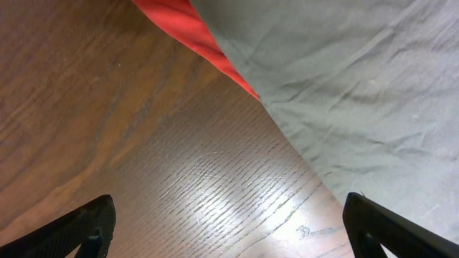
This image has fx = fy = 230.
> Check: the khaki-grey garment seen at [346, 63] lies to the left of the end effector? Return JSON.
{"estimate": false}
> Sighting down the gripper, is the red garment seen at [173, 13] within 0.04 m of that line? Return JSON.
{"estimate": false}
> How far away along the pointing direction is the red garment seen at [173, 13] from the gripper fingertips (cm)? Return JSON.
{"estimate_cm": 13.1}
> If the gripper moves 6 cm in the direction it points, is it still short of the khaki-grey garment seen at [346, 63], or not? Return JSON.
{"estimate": true}
